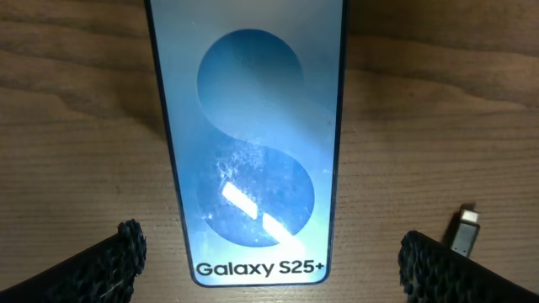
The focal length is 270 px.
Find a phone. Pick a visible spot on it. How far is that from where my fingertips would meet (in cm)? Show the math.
Where the fingertips would meet: pixel (268, 248), depth ≈ 9.5 cm
Phone: pixel (249, 53), depth ≈ 10.4 cm
Forward = object depth - fingertip depth = 10.4 - 9.5 = 0.9 cm
Right of the fingertips ≈ -0.7 cm
Down from the fingertips ≈ -7.1 cm
Distance = sqrt(forward^2 + right^2 + down^2) = sqrt(0.9^2 + (-0.7)^2 + (-7.1)^2) = 7.2 cm
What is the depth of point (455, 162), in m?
0.136
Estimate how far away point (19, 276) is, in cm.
15.2
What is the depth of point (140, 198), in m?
0.137
